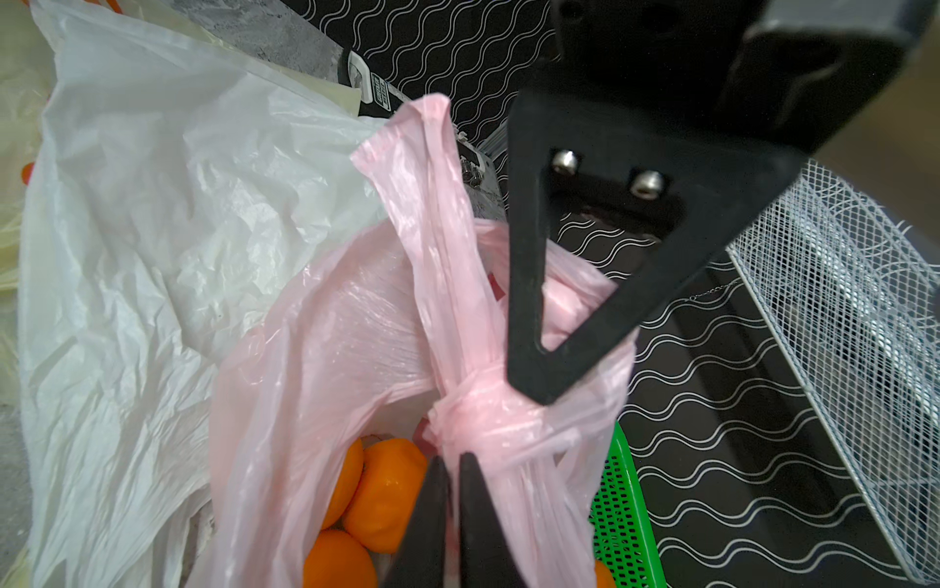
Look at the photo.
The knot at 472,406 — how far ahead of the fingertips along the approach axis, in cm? 1.3 cm
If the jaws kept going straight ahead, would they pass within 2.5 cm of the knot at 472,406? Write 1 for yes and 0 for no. 1
